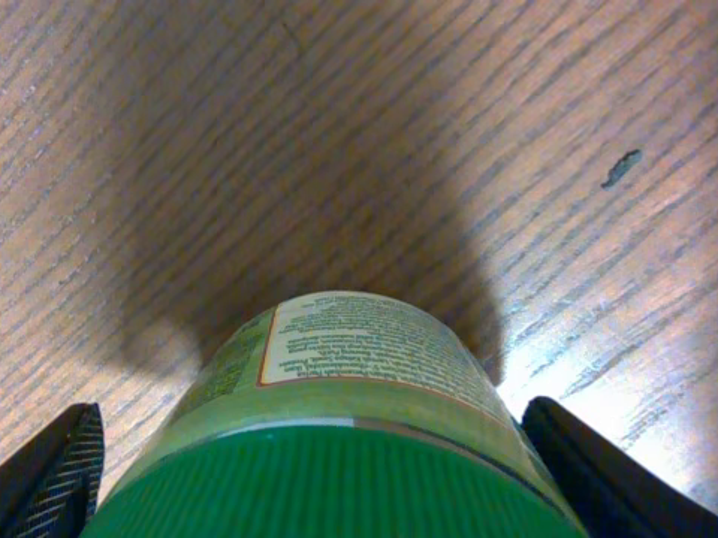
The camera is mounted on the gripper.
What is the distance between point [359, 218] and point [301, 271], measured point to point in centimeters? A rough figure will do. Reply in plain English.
Point [301, 271] lies at a distance from point [359, 218] of about 2 cm.

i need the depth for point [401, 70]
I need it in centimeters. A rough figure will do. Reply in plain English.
Measured from the camera, point [401, 70] is 10 cm away.

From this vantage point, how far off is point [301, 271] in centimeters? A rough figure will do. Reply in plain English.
From where the picture was taken, point [301, 271] is about 11 cm away.

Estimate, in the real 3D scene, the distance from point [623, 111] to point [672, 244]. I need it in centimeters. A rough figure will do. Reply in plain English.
Taking depth into account, point [623, 111] and point [672, 244] are 3 cm apart.

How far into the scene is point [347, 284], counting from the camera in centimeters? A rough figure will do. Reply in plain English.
In this image, the depth of point [347, 284] is roughly 11 cm.

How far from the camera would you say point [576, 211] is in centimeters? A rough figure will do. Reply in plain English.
In camera coordinates, point [576, 211] has a depth of 11 cm.

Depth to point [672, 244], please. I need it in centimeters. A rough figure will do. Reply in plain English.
Point [672, 244] appears at a camera distance of 11 cm.

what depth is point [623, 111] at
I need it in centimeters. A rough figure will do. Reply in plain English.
Point [623, 111] sits 10 cm from the camera.

